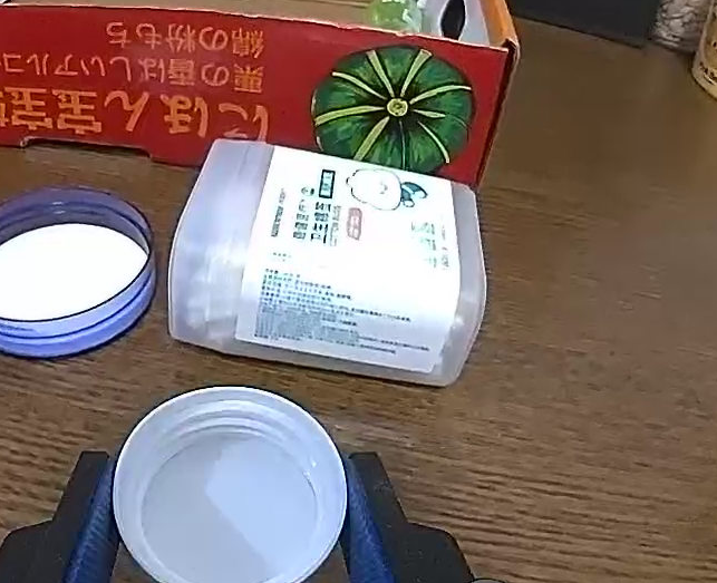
### distance from camera to the spot at (434, 368)?
Estimated at 7.5 inches.

### Estimate the camera's range to the spot at (291, 545).
About 4.1 inches.

### For the spot at (464, 145) and the spot at (214, 399), whose distance to the camera is larger?
The spot at (464, 145), it's more distant.

### distance camera the spot at (652, 103)
Approximately 15.4 inches.

### Of the two, the spot at (520, 130) and the spot at (701, 114), which one is farther back?
The spot at (701, 114) sits farther back.

### How far is the spot at (464, 145) located from the spot at (652, 103)?
Around 8.4 inches, point to point.

